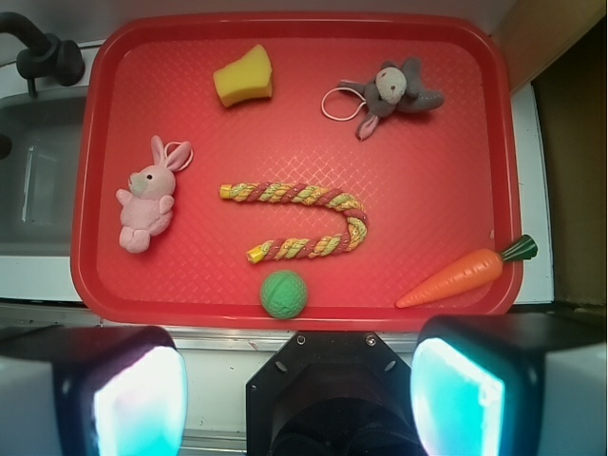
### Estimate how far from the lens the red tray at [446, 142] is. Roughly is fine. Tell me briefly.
It's 30 centimeters away.

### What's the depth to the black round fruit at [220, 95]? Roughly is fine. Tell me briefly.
This photo doesn't show any black round fruit.

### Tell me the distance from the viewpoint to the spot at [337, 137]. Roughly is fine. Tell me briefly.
Maybe 30 centimeters.

